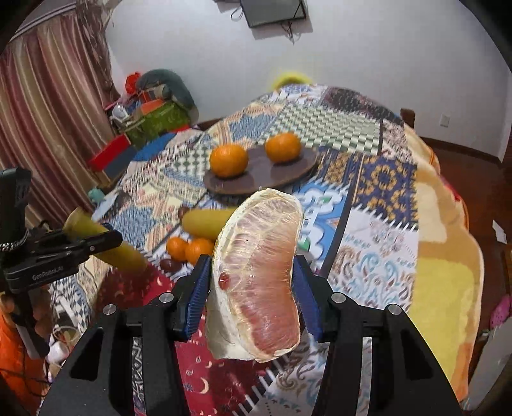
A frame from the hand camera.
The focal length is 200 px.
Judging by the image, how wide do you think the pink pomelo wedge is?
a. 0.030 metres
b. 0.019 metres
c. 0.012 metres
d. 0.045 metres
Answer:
d. 0.045 metres
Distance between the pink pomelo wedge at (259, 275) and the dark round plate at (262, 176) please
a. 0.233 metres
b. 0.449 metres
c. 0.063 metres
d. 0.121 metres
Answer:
a. 0.233 metres
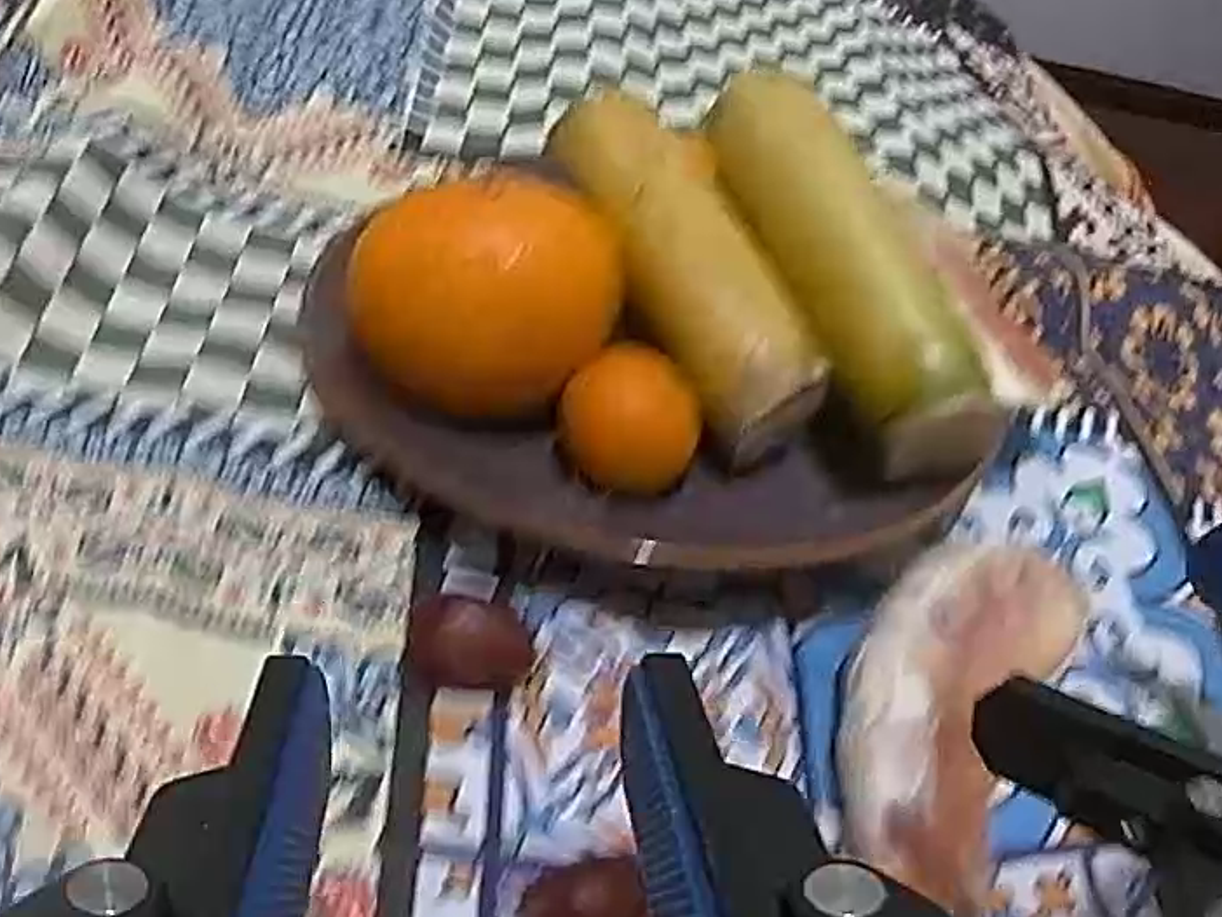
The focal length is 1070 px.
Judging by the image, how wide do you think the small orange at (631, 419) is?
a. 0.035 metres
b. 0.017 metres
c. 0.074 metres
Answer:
a. 0.035 metres
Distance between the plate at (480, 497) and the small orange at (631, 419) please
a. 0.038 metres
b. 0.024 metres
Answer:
a. 0.038 metres
